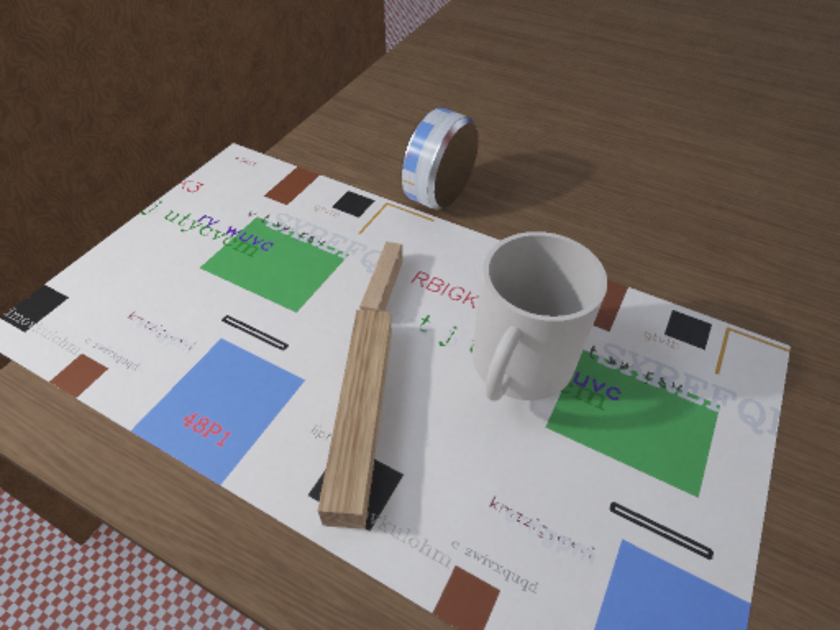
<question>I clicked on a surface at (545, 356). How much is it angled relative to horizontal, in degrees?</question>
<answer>about 90°</answer>
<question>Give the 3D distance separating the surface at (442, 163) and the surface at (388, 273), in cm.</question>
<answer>about 10.8 cm</answer>
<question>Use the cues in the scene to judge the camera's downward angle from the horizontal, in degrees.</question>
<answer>about 50°</answer>
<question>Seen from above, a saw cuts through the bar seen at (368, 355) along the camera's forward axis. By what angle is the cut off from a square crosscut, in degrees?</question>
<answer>about 86°</answer>
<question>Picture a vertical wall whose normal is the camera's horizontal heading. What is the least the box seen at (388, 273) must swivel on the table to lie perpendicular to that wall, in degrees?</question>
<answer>about 13°</answer>
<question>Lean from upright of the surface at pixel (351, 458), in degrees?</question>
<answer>about 90°</answer>
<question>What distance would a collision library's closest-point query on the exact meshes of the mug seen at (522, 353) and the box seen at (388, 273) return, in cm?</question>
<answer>about 7.4 cm</answer>
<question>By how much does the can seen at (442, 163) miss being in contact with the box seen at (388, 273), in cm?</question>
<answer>about 5.2 cm</answer>
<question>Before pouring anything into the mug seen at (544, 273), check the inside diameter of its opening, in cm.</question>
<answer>about 7.1 cm</answer>
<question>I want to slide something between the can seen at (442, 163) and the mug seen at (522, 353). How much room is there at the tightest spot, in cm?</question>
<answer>about 12.1 cm</answer>
